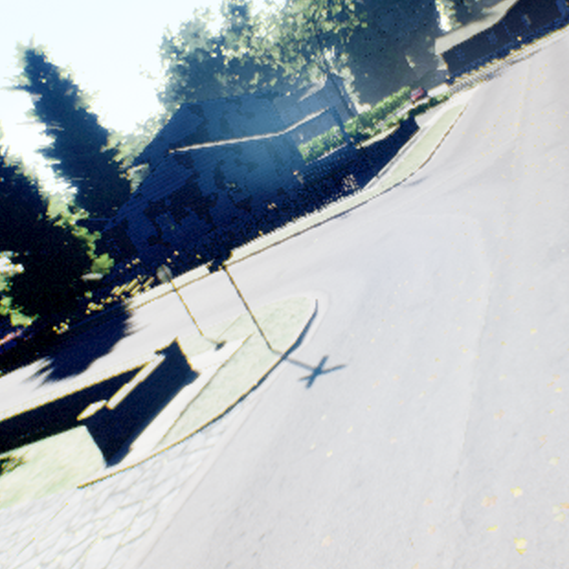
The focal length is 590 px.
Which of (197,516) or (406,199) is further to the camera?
(406,199)

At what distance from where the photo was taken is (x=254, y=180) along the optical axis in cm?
3674

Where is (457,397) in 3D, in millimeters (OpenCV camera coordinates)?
(2203, 1359, 7569)

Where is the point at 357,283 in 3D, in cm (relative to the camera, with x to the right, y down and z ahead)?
(180, -10, 1432)

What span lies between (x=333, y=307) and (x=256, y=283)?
24.9 feet

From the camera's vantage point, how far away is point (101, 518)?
10.2 meters

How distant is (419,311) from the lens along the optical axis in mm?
10733

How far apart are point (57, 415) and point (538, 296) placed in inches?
529

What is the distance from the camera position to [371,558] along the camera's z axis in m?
6.04

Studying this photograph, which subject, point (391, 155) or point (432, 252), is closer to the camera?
point (432, 252)

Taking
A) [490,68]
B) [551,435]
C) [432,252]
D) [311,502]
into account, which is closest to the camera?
[551,435]

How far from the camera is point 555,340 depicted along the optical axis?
24.4 feet

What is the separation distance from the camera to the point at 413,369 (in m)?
8.84

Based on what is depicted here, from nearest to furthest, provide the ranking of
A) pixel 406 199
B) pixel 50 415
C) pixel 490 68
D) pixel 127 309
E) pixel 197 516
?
pixel 197 516, pixel 50 415, pixel 406 199, pixel 127 309, pixel 490 68

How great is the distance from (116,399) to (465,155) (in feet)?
51.4

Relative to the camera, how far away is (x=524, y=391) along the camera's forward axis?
6.90m

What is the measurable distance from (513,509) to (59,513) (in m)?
8.71

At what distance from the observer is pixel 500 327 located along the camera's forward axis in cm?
851

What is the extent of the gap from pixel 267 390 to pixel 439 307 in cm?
350

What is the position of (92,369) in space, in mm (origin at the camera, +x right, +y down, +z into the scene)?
(-6687, 2782, 22423)

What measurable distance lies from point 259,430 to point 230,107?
39.0 meters

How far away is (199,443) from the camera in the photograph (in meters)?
10.8

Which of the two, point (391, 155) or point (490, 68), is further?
point (490, 68)
